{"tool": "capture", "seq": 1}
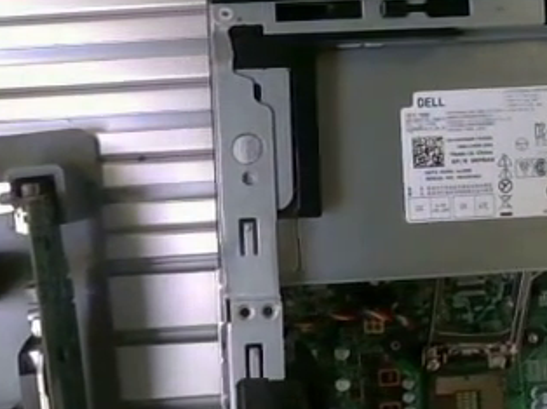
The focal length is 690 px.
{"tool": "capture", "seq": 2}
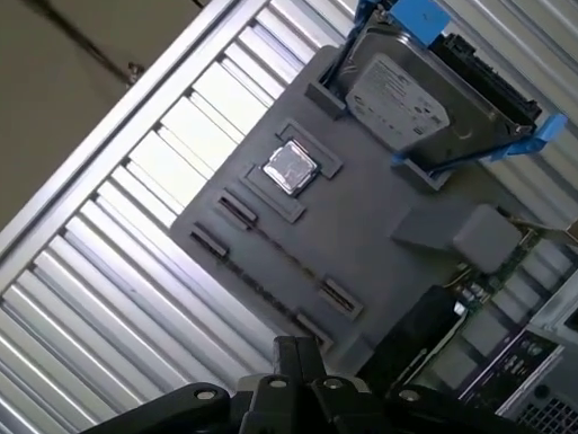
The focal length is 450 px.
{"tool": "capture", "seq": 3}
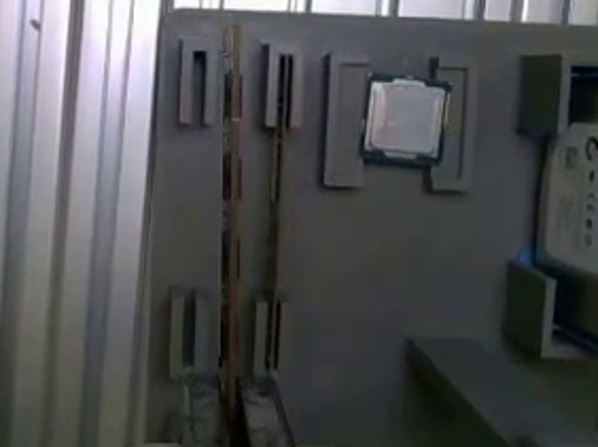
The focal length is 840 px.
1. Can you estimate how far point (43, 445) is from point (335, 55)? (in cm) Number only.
22.1
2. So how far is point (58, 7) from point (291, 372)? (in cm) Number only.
19.3
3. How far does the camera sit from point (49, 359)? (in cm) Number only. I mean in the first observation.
29.7
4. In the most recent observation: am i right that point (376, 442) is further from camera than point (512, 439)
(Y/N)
Y
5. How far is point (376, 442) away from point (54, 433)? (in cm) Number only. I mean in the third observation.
14.7
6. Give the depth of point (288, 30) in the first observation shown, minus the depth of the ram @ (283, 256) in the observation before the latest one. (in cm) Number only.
-15.6
